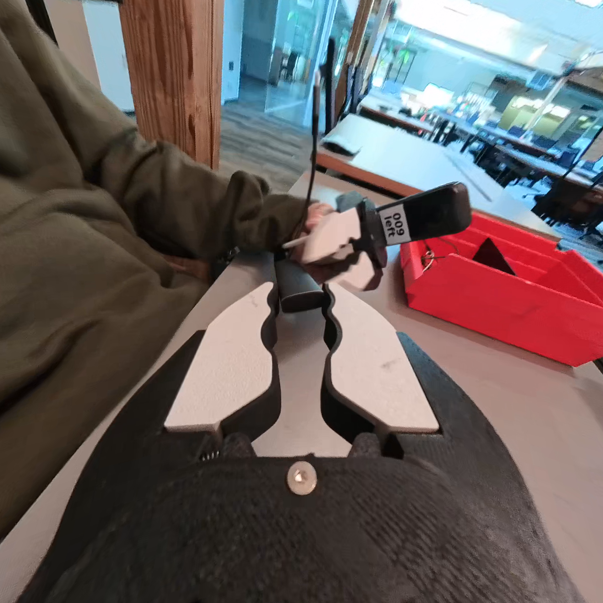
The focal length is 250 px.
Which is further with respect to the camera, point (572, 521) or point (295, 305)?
point (572, 521)

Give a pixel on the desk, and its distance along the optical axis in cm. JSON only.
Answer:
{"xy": [534, 418], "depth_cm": 29.0}

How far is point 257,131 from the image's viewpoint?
11.846ft

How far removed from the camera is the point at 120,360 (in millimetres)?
192

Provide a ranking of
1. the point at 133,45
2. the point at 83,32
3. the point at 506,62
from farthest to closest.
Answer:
the point at 506,62 > the point at 83,32 > the point at 133,45

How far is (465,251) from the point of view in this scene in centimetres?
49.0

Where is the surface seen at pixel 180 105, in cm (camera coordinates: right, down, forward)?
(-31.5, -50.9, 65.6)

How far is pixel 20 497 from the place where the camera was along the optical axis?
0.479 ft

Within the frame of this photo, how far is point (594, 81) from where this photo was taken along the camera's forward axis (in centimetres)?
437.5

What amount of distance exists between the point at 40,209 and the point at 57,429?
16.6cm

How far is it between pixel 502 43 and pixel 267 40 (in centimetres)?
427.4

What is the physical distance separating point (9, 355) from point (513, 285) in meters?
0.467

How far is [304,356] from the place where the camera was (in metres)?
0.271

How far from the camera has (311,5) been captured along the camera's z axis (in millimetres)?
4149

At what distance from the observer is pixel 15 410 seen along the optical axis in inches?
6.19

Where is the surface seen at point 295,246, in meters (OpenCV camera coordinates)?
(-0.006, -0.047, 0.217)

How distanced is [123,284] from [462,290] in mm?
389

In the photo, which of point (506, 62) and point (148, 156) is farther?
point (506, 62)
